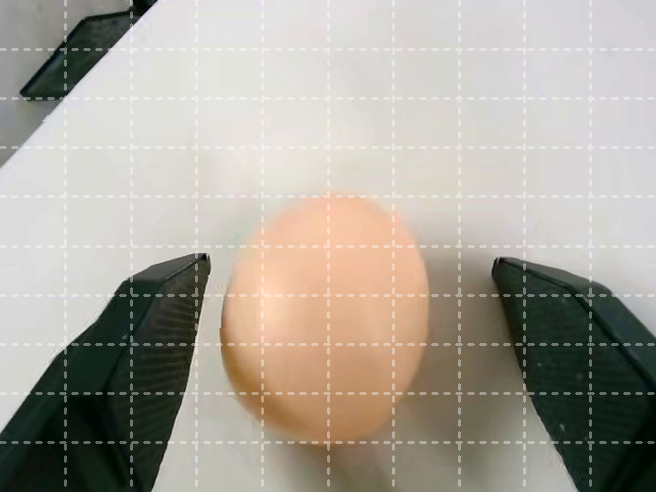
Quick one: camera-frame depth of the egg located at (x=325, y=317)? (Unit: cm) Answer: It's 7.6 centimetres away.
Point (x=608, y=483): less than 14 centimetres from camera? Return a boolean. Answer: True
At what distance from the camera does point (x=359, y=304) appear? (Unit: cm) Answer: Maybe 7.7 centimetres.
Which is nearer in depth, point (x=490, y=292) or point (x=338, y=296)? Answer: Point (x=338, y=296) is the nearer one.
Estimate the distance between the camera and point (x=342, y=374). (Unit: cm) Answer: I'd estimate 7.5 centimetres.
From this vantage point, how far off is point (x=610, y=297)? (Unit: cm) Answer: About 7.0 centimetres.
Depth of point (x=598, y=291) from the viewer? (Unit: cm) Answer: The camera is 7.1 centimetres from point (x=598, y=291).
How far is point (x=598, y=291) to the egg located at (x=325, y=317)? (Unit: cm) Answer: Just about 4.6 centimetres.
